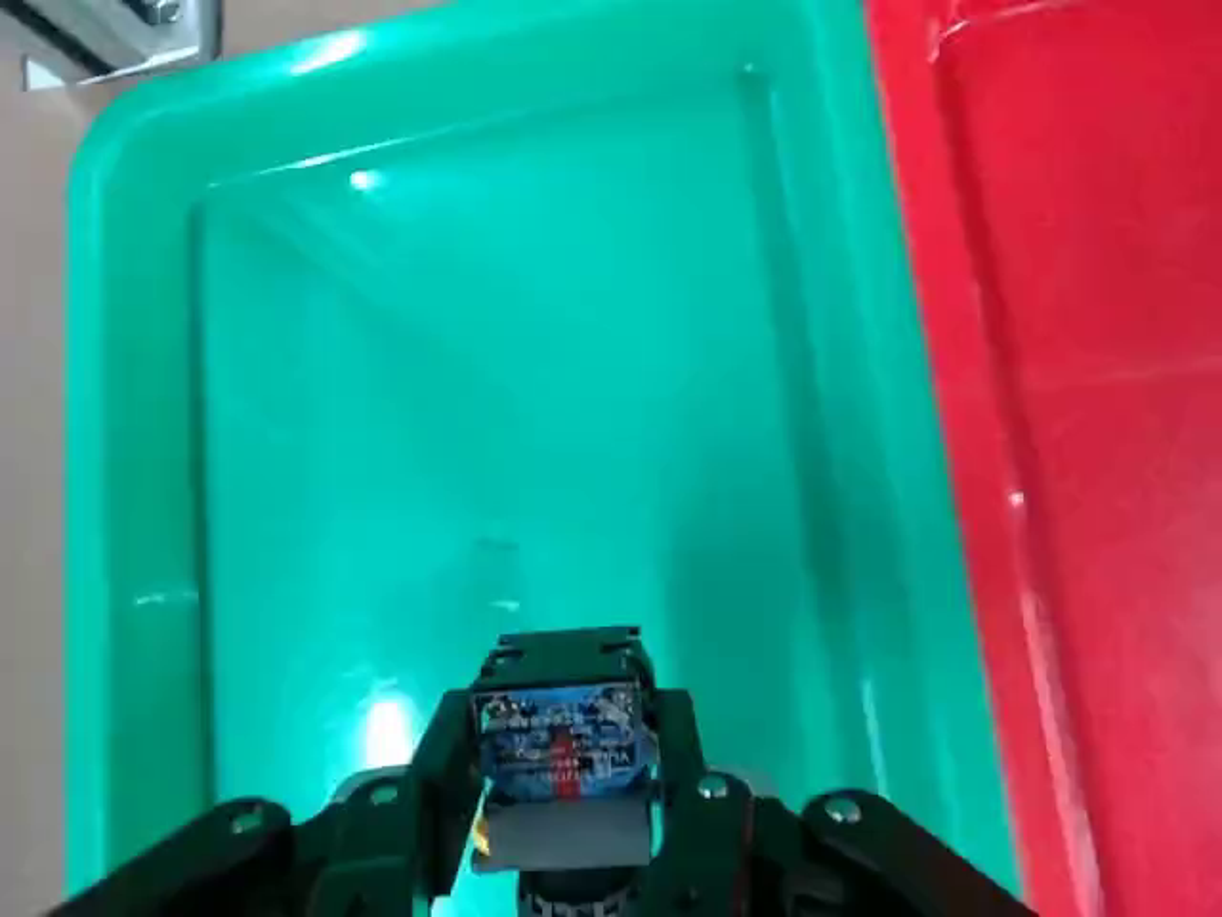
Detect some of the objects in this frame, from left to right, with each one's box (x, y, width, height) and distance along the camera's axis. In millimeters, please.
green plastic tray: [67, 0, 949, 888], 251 mm
red plastic tray: [869, 0, 353, 917], 221 mm

